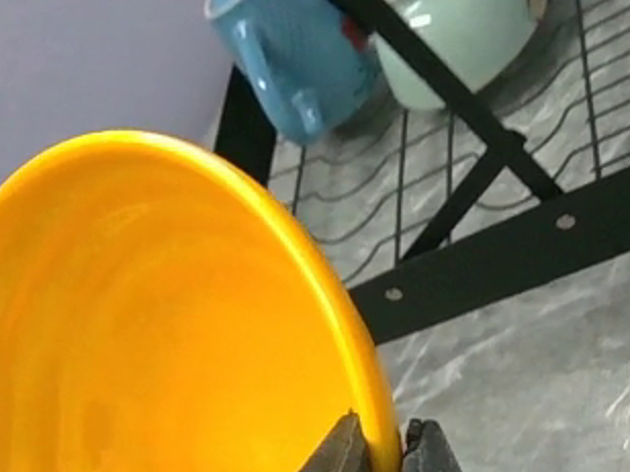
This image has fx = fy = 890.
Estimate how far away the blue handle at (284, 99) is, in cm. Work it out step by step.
Real size ≈ 8.2 cm
Opposite edges: (231, 33), (314, 136)
Size in the image = √((314 - 231)² + (136 - 33)²) = 132 px
Distance = focal length · real size / size in the image = 890 · 8.2 / 132 = 55.3 cm
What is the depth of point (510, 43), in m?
0.514
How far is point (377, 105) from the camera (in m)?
0.611
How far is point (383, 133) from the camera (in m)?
0.588
